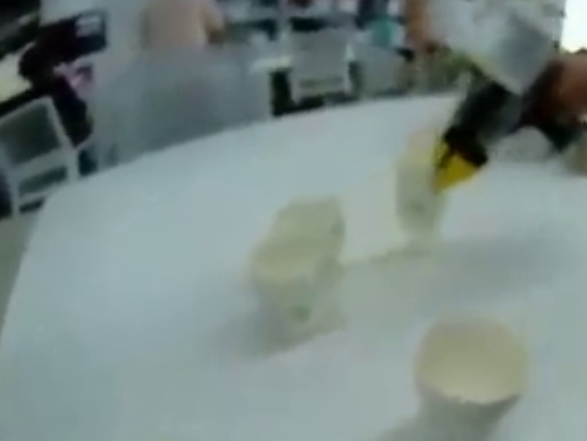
### Estimate how far from the lens the surface at (417,172) is. [inches]
15.2 in

### Estimate how far from the lens the surface at (551,220) is. [inches]
20.0 in

### Estimate how far from the lens the surface at (158,96) is. [inches]
41.6 in

